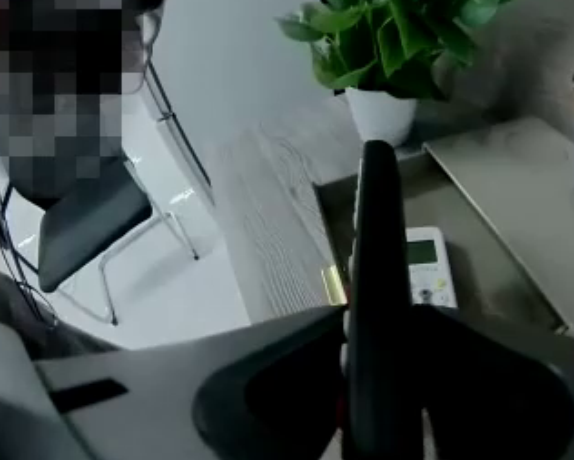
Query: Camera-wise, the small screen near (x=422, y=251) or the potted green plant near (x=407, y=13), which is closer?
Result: the potted green plant
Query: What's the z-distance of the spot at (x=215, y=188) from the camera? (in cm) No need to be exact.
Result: Roughly 42 cm.
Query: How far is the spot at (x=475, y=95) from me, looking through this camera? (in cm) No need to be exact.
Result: Estimated at 36 cm.
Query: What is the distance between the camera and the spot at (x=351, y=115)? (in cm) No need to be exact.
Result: Close to 44 cm.
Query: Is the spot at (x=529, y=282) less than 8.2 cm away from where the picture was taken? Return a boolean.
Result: False
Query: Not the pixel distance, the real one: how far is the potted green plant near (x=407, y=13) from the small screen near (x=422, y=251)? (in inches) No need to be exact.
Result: Straight line: 8 in.
